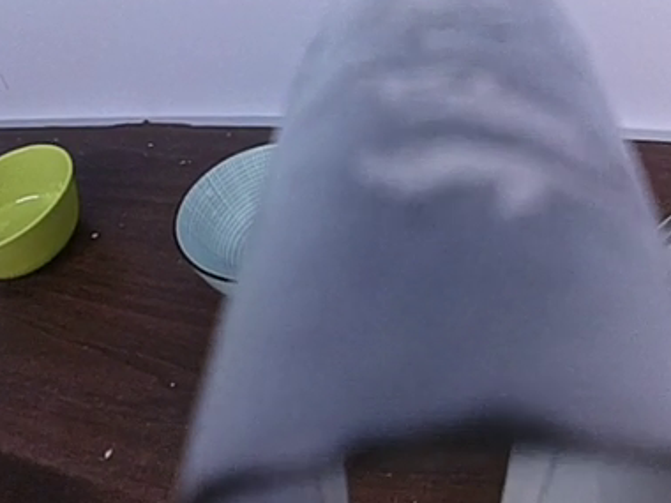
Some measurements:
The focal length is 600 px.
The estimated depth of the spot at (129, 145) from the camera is 19.5 inches.
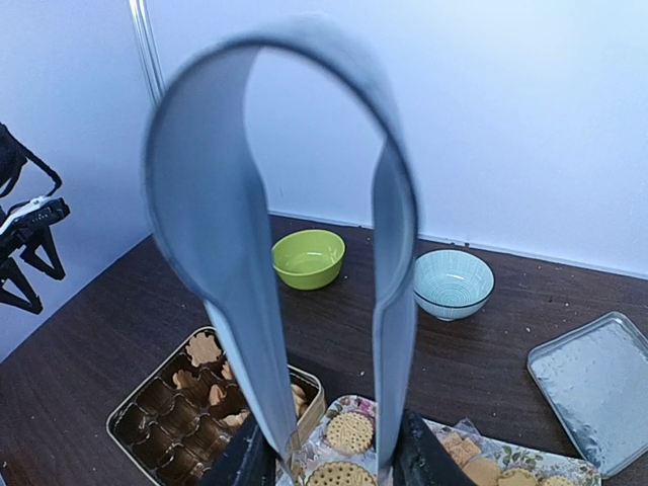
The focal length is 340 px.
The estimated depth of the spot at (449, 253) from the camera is 17.9 inches.
